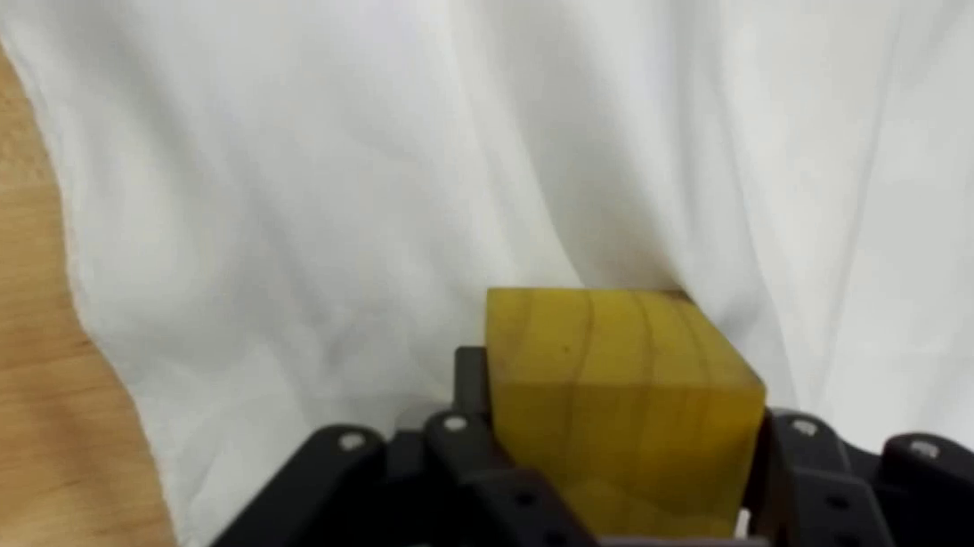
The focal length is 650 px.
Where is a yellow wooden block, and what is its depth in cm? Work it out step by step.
Location: (614, 427)
Opposite edges: (485, 409), (763, 417)
Size in the image = √((763 − 485)² + (417 − 409)²) = 278 px
Physical size ≈ 5.5 cm
Depth = focal length × physical size ÷ size in the image = 650 × 5.5 ÷ 278 = 12.9 cm
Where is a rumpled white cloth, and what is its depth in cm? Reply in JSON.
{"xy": [260, 222], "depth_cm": 17.7}
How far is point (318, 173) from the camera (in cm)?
17.7
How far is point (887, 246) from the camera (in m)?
0.212
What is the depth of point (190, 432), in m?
0.191
